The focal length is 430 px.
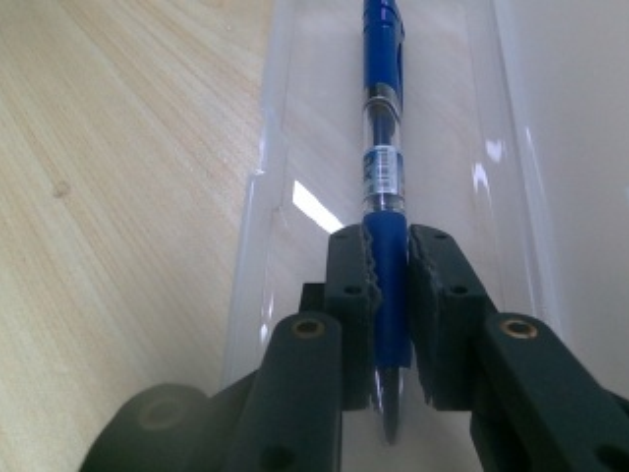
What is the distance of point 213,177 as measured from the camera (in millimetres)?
141

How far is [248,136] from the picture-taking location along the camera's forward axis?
0.147 m

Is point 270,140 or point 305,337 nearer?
point 305,337

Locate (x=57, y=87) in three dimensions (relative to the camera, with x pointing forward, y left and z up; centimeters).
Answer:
(16.6, 9.5, 5.5)

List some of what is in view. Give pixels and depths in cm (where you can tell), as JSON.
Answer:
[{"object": "clear plastic case", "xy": [262, 227]}, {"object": "pen", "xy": [384, 148], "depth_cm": 9.8}]

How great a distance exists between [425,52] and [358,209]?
0.069 meters

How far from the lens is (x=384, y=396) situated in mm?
86

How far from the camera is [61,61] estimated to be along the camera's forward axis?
6.76 inches

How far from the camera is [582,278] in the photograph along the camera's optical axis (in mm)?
114

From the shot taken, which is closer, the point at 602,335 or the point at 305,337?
the point at 305,337

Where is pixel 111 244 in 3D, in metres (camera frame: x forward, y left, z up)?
(0.136, 0.062, -0.003)

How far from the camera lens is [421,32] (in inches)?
6.22

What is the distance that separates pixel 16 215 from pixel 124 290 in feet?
0.159

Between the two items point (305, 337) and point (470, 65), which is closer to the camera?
point (305, 337)

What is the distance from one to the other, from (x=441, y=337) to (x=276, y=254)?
6.7 cm

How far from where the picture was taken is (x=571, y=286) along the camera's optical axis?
4.45 inches

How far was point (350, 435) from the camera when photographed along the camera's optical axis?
0.093 m

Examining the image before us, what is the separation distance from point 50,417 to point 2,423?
0.012 metres
